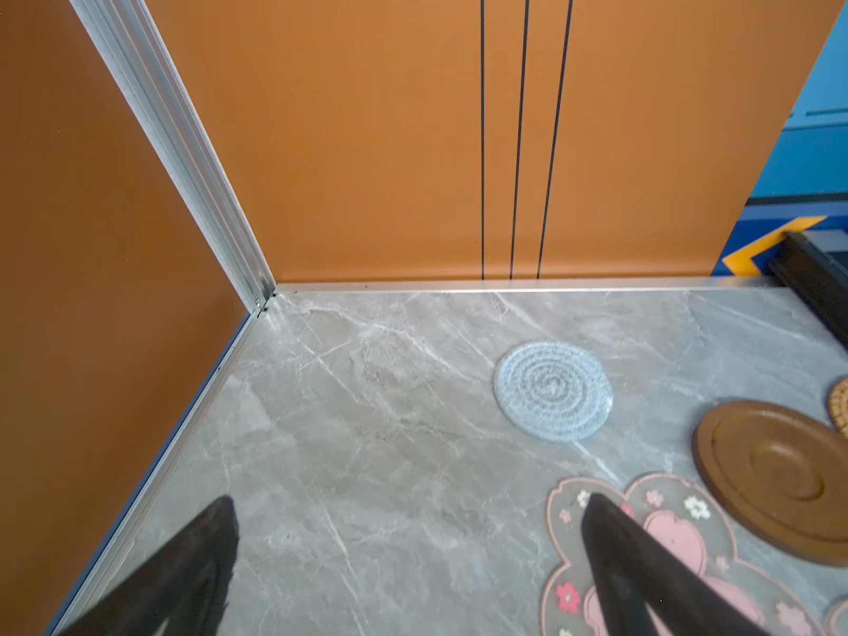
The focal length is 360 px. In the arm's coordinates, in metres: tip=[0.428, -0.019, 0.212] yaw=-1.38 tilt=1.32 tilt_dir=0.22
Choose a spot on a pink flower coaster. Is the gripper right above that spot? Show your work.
Pink flower coaster: at (668, 504)
Where the gripper would land: below the picture
Offset right in the picture ≈ 0.171 m
Offset up in the picture ≈ 0.072 m
Picture right, in the arm's axes = (cos(yaw), sin(yaw)) = (cos(-1.38), sin(-1.38)) = (0.190, -0.982)
Picture up, in the arm's axes = (-sin(yaw), cos(yaw)) = (0.982, 0.190)
Move = offset right × picture right + offset up × picture up = 0.171 × (0.190, -0.982) + 0.072 × (0.982, 0.190) = (0.103, -0.154) m
Goal = tip + move = (0.428, -0.019) + (0.103, -0.154) = (0.531, -0.173) m
Distance to move = √(0.103² + (-0.154)²) = 0.185 m
Lined up (within 0.02 m)? 0.185 ≥ 0.02, so no
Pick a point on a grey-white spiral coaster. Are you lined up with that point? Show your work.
Grey-white spiral coaster: at (551, 387)
Where the gripper would land: below the picture
Offset right in the picture ≈ 0.116 m
Offset up in the picture ≈ 0.171 m
Picture right, in the arm's axes = (cos(yaw), sin(yaw)) = (cos(-1.38), sin(-1.38)) = (0.190, -0.982)
Picture up, in the arm's axes = (-sin(yaw), cos(yaw)) = (0.982, 0.190)
Move = offset right × picture right + offset up × picture up = 0.116 × (0.190, -0.982) + 0.171 × (0.982, 0.190) = (0.190, -0.081) m
Goal = tip + move = (0.428, -0.019) + (0.190, -0.081) = (0.618, -0.100) m
Distance to move = √(0.190² + (-0.081)²) = 0.207 m
Lined up (within 0.02 m)? 0.207 ≥ 0.02, so no
